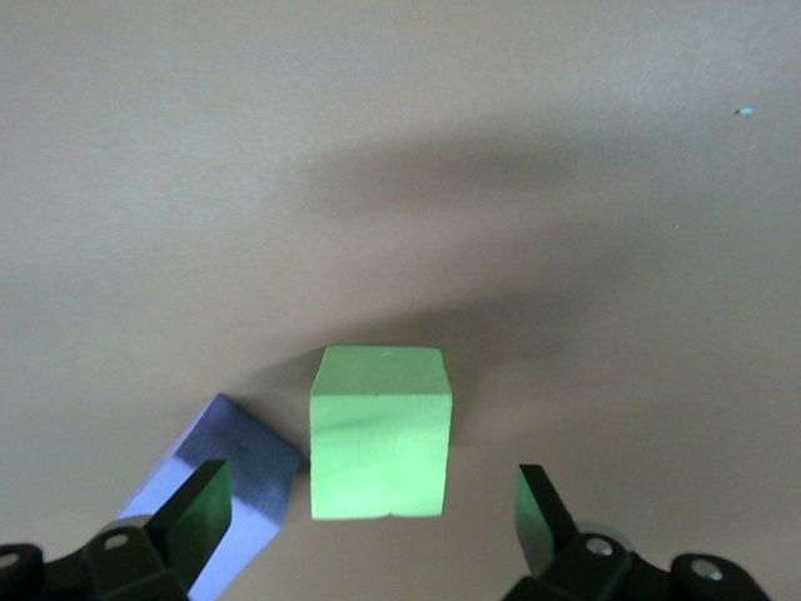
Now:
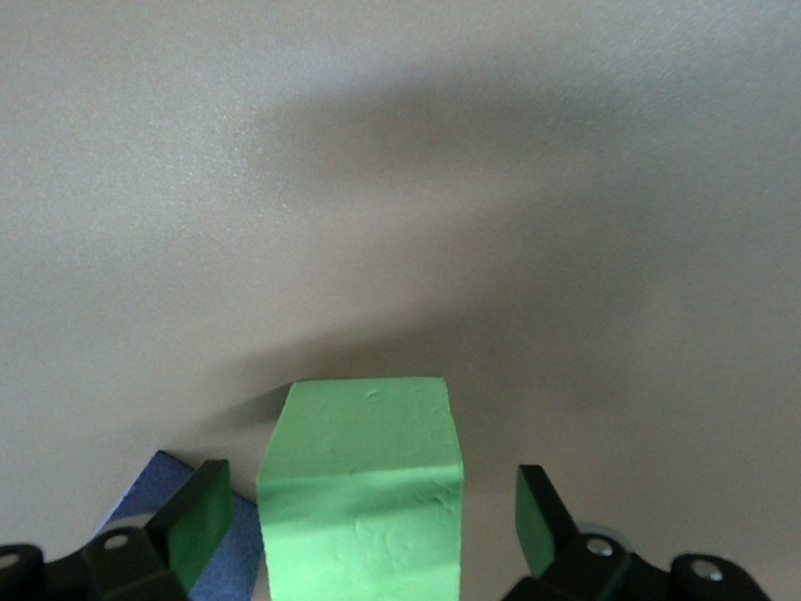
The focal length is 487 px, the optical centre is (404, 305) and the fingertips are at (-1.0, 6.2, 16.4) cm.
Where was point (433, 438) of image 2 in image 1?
[432, 381]
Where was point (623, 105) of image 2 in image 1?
[576, 159]
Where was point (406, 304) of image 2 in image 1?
[414, 292]
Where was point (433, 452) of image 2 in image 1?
[432, 388]
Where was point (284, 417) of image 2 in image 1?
[324, 364]
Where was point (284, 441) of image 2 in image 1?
[327, 376]
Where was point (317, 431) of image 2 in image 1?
[349, 372]
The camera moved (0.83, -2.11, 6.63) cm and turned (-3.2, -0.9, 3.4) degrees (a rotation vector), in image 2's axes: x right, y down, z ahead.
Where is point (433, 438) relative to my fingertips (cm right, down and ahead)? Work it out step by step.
Same point in image 1: (432, 381)
Lens distortion: small
Without the rotation = (432, 381) rotated by (3.2, 0.9, -3.4) degrees = (443, 351)
Parallax in y = 351 - 438 = -87 px
Pixels from centre = 351 - 305 = 46 px
Depth = (focal length · move down - pixels from centre · move ahead) / parallax = (487 · (-2.11) - 46 · 6.63) / (-87) = (-1027.57 - 304.98) / (-87) = -1332.55 / (-87) = 15.3 cm
Right of the camera = (x - centre x) · depth / focal length = (433 - 404) · 15.3 / 487 = 0.9 cm
Down from the camera = (y - centre y) · depth / focal length = (438 - 305) · 15.3 / 487 = 4.2 cm
Offset = (right, down, depth) - fingertips = (0.9, 4.2, 15.3) - (-1.0, 6.2, 16.4) = (1.9, -2.0, -1.1) cm
Would closing now pinch that exact spot? no
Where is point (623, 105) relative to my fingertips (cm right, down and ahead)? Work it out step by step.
Same point in image 1: (576, 159)
Lens distortion: small
Without the rotation = (576, 159) rotated by (3.2, 0.9, -3.4) degrees = (578, 117)
Parallax in x = 578 - 623 = -45 px
Pixels from centre = 578 - 404 = 174 px
Depth = (focal length · move right - pixels from centre · move ahead) / parallax = (487 · 0.83 - 174 · 6.63) / (-45) = (404.21 - 1153.62) / (-45) = -749.41 / (-45) = 16.7 cm
Right of the camera ≈ 7.6 cm
Down from the camera ≈ -6.9 cm
Offset = (right, down, depth) - fingertips = (7.6, -6.9, 16.7) - (-1.0, 6.2, 16.4) = (8.6, -13.1, 0.3) cm
Would closing now pinch that exact spot? no
